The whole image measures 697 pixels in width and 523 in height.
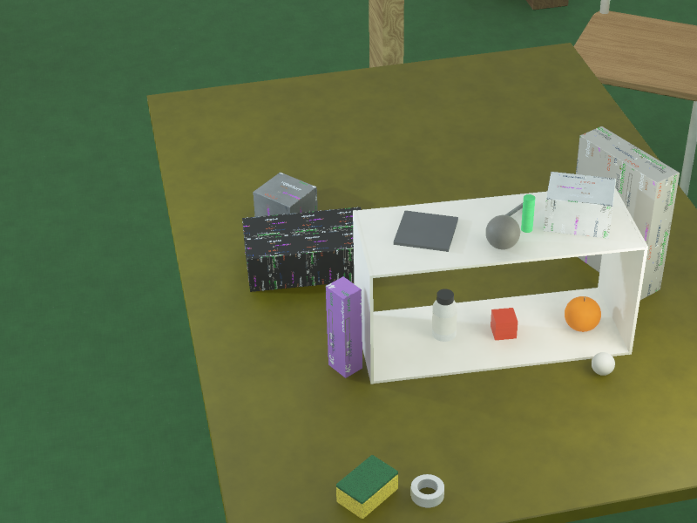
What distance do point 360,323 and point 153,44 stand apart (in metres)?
3.027

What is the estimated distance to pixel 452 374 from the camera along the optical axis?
2.222 m

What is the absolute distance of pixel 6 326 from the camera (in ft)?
11.898

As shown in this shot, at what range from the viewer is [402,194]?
2.658 metres

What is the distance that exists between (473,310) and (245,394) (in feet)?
1.492

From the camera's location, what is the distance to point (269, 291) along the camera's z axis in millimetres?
2413

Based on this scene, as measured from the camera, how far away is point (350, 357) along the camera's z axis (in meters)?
2.201

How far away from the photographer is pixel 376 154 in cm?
278.1

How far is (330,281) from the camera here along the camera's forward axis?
95.40 inches

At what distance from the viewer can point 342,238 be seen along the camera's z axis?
2411 millimetres

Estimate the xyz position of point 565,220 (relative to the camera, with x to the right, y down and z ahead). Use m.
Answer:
(0.360, -0.067, 2.128)

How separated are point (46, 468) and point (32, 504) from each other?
117 mm

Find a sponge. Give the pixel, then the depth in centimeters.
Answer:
[367,486], 196.7 centimeters

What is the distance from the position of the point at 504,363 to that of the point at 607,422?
21.0cm

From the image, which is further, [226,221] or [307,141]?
[307,141]

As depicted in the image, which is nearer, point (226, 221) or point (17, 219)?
point (226, 221)

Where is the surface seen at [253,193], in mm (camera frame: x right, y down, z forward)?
(-188, -136, 2554)
